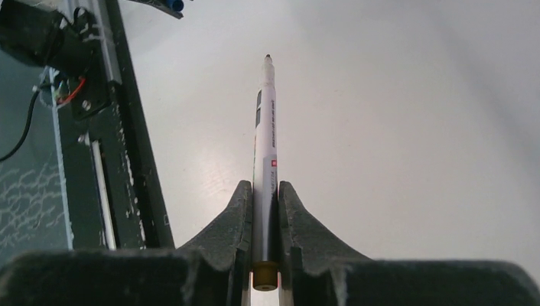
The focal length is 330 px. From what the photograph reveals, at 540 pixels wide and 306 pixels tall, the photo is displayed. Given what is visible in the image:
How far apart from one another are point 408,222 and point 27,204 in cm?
55.6

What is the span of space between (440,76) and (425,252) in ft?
0.610

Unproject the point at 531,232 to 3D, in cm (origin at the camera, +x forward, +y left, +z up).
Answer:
(29.3, -23.5, -7.2)

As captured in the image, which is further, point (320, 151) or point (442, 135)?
point (320, 151)

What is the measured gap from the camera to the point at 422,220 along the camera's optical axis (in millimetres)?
326

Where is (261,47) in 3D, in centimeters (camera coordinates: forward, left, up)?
(44.2, 1.2, 14.2)

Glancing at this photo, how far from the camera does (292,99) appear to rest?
0.407 m

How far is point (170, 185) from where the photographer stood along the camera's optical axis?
44.1 cm

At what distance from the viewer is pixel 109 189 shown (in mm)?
474

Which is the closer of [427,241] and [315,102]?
[427,241]

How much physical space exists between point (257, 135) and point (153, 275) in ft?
0.397

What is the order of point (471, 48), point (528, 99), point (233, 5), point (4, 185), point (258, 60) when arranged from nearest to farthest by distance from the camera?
point (528, 99) → point (471, 48) → point (258, 60) → point (233, 5) → point (4, 185)

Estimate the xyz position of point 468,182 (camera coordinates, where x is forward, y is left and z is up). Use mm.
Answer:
(320, -194, -29)

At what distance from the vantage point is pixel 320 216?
36.3cm

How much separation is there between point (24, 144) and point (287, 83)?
0.468 m

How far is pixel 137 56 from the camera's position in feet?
1.707

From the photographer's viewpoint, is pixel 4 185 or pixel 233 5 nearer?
pixel 233 5

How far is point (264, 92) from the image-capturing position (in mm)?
170

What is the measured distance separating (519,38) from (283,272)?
37.7 centimetres

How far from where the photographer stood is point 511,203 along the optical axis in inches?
11.96

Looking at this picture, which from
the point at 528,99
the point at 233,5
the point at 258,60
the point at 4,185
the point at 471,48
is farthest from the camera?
the point at 4,185

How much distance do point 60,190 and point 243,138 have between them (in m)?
0.309

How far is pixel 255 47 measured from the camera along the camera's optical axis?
445 millimetres
